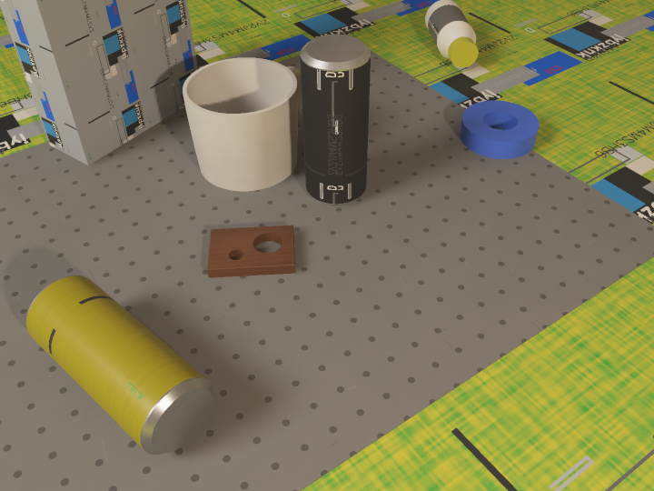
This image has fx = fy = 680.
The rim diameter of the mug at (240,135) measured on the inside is 9 cm.
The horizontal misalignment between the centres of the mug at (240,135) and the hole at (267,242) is 12 cm.
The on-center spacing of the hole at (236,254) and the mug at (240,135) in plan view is 14 cm.
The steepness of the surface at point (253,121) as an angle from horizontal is 89 deg.
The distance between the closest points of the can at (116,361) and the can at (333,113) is 19 cm.
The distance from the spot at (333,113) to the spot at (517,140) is 20 cm.
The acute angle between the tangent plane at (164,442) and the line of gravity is 0 deg.
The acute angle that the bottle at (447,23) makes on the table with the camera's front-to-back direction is 6 deg.
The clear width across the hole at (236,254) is 1 cm.
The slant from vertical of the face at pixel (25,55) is 0 deg.
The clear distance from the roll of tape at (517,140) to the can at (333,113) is 11 cm.
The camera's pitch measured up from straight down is 47 deg.
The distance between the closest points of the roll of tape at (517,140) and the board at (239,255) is 20 cm.
